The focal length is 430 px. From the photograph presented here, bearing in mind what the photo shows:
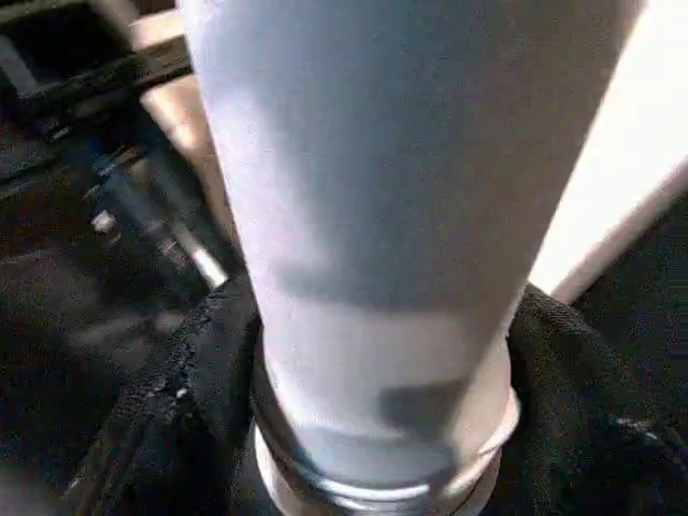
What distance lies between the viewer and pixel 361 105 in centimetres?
4.0

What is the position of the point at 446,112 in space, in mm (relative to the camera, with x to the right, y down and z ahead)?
(10, -14, 40)

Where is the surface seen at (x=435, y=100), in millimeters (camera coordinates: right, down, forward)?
(9, -15, 40)

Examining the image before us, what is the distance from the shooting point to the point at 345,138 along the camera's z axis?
0.140ft

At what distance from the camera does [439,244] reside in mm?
50

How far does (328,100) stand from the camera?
4.1 cm

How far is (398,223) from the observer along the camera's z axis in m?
0.048

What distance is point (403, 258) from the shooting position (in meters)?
0.051

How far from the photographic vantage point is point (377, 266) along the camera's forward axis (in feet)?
0.170

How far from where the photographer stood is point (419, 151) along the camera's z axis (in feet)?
0.140
